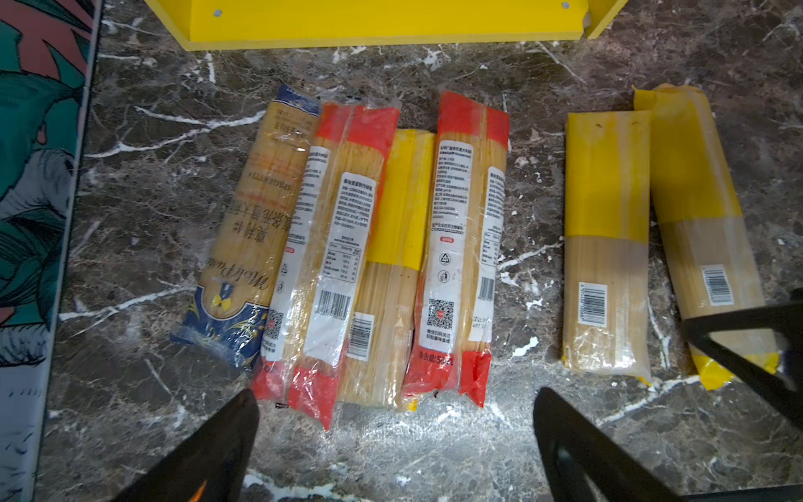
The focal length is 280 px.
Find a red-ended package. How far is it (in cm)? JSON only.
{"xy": [458, 274], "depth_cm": 26.0}
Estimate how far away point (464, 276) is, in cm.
26.0
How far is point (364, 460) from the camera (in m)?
0.269
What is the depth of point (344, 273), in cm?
25.5
